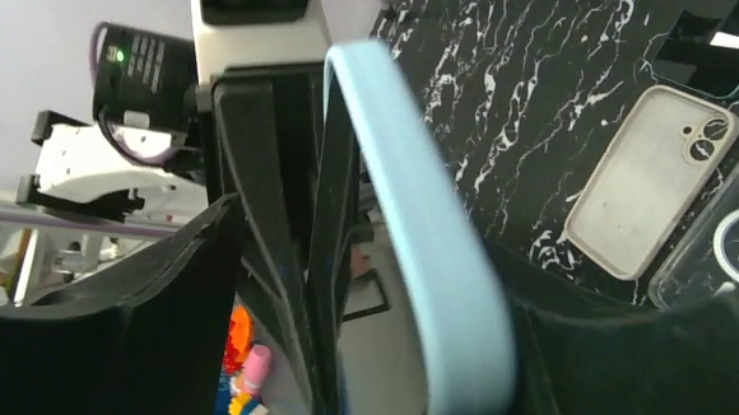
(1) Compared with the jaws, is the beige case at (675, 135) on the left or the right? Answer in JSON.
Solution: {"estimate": "right"}
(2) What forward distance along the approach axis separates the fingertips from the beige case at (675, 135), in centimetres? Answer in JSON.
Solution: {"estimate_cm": 17.3}
